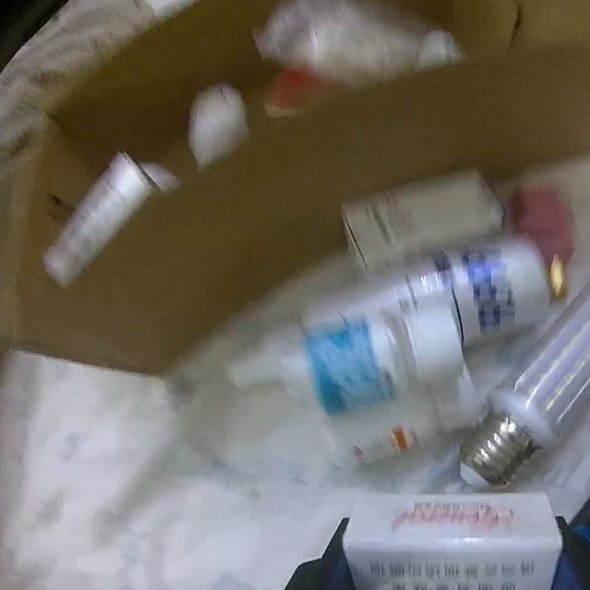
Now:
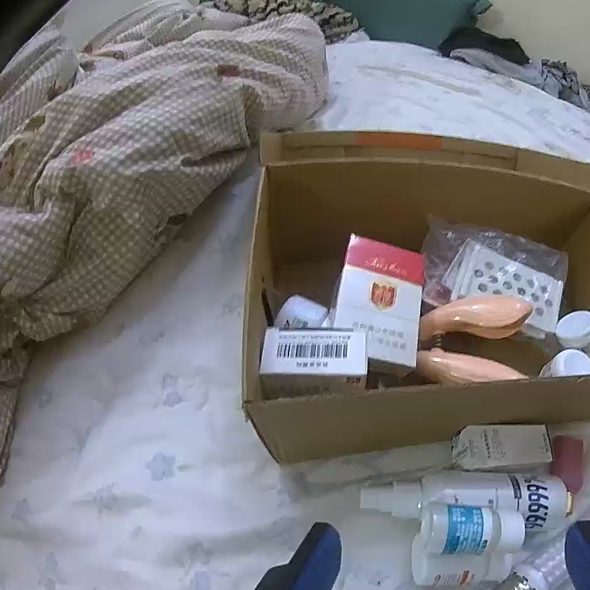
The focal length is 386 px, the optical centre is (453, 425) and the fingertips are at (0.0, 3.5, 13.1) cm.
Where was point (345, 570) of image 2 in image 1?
[254, 475]
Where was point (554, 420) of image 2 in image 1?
[500, 170]
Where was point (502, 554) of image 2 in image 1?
[447, 384]
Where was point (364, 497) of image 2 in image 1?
[235, 370]
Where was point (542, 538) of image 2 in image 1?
[529, 341]
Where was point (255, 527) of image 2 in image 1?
[139, 466]
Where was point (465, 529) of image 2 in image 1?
[343, 364]
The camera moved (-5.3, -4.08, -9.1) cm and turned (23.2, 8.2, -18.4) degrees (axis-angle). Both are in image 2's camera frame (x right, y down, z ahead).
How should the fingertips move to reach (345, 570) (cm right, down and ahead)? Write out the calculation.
In image 1: (254, 475)
Lens distortion: large, but it has little effect on this depth
Corrected for the turn = (254, 475) rotated by (-23.2, -8.2, 18.4) degrees = (114, 568)
Shift in x = 114 - 345 = -231 px
Pixels from centre = 114 - 453 = -339 px
Depth = (focal length * move right - pixels from centre * move ahead) / shift = (386 * (-5.3) - (-339) * (-9.1)) / (-231) = (-2045.8 - 3084.9) / (-231) = -5130.7 / (-231) = 22.2 cm
Right of the camera ~ -6.7 cm
Down from the camera ~ 9.0 cm
From the fingertips = (right, down, depth) - fingertips = (-6.7, 9.0, 22.2) - (0.0, 3.5, 13.1) = (-6.7, 5.5, 9.1) cm
Would the fingertips close on that exact spot? no
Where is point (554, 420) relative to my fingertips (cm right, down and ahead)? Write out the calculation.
In image 1: (500, 170)
Lens distortion: too large to triangulate
Depth by eye ~ 28.3 cm
Right of the camera ~ 7.6 cm
Down from the camera ~ -0.3 cm
From the fingertips = (right, down, depth) - fingertips = (7.6, -0.3, 28.3) - (0.0, 3.5, 13.1) = (7.6, -3.8, 15.2) cm
Would the fingertips close on that exact spot? no
